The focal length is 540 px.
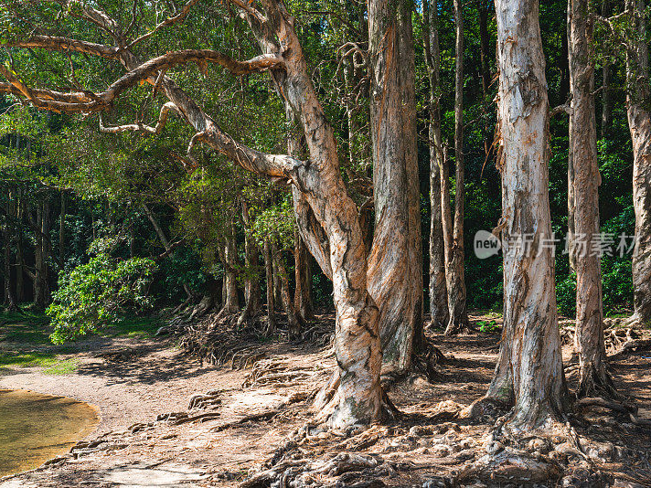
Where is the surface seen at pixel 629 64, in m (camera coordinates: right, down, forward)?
(5.42, -3.20, 9.85)

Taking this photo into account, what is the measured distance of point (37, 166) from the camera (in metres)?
20.3

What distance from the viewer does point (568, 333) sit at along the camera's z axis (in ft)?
36.4

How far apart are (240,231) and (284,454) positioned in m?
11.4

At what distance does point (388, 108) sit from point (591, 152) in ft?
9.31

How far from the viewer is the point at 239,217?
1438cm

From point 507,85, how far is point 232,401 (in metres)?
6.04

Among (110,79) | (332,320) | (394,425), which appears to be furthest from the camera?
(332,320)

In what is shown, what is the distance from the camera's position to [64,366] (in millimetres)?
13869

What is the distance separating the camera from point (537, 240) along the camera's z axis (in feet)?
17.6

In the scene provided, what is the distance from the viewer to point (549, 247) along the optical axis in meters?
5.40

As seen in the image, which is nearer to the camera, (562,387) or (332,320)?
(562,387)

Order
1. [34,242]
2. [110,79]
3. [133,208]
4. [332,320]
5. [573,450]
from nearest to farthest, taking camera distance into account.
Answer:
[573,450]
[110,79]
[332,320]
[133,208]
[34,242]

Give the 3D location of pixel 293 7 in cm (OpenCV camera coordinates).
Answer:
(-68, -493, 1133)

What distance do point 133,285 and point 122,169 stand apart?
2.90 m

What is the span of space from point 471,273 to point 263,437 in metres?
12.4

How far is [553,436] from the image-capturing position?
507cm

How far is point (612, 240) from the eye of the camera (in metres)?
14.3

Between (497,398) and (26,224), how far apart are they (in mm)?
21376

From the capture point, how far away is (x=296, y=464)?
482cm

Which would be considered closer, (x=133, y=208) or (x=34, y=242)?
(x=133, y=208)

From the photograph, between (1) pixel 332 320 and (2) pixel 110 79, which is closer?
(2) pixel 110 79

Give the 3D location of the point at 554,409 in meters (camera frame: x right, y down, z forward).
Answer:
(2.21, 1.60, 5.31)
